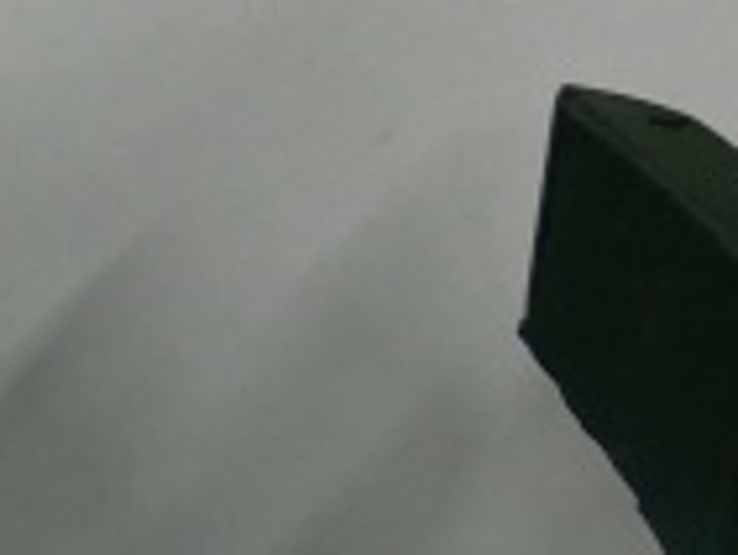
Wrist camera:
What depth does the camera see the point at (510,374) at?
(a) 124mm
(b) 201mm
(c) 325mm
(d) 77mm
(a) 124mm
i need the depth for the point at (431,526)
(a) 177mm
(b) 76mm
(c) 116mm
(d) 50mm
(c) 116mm
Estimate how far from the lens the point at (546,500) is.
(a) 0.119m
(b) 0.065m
(a) 0.119m
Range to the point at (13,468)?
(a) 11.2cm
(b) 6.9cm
(a) 11.2cm
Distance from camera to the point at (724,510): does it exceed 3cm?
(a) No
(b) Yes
(b) Yes
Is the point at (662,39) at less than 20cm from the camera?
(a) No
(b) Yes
(b) Yes
